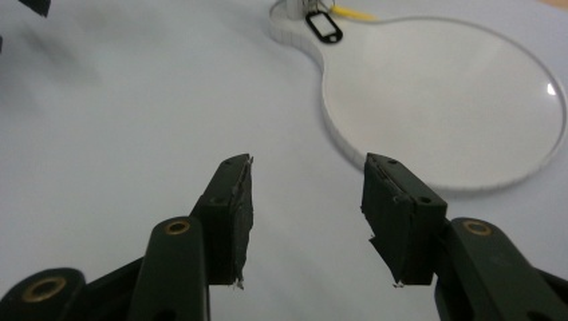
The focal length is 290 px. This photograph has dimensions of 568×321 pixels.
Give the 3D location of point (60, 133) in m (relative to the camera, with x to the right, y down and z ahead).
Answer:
(-0.191, -0.023, 0.248)

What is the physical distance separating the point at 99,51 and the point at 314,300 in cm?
31.2

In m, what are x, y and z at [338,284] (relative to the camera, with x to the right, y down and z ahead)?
(0.032, 0.073, 0.171)

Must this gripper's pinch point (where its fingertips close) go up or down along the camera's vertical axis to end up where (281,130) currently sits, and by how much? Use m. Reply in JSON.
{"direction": "up", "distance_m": 0.030}

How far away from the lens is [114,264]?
0.617ft

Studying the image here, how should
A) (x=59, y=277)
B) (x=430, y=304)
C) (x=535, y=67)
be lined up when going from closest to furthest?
(x=59, y=277), (x=430, y=304), (x=535, y=67)

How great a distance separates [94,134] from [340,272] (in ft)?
0.736

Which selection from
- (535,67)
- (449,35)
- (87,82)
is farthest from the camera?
(87,82)

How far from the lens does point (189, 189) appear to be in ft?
0.691

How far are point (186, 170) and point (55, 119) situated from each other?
14.3cm

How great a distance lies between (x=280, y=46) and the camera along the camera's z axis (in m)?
0.276

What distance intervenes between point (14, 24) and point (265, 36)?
0.299m

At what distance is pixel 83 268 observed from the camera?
188 millimetres

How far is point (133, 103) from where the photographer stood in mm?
257

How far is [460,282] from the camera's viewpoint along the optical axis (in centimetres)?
6.3

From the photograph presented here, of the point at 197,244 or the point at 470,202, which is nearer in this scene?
the point at 197,244

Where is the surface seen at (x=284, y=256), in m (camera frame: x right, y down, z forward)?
(0.001, 0.060, 0.182)

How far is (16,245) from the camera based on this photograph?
0.660 feet

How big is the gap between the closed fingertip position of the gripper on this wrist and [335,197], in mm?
91

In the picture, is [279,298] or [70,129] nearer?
[279,298]

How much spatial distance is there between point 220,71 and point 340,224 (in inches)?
6.85

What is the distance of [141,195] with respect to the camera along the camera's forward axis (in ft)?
0.693

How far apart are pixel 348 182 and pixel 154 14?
28.5 cm

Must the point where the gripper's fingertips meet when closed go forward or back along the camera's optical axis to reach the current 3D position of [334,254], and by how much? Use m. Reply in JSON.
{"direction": "forward", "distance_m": 0.067}

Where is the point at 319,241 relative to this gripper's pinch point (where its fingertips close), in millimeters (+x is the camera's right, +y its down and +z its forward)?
(14, 45, 72)

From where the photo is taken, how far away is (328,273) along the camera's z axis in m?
0.175

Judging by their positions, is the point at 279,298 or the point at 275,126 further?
the point at 275,126
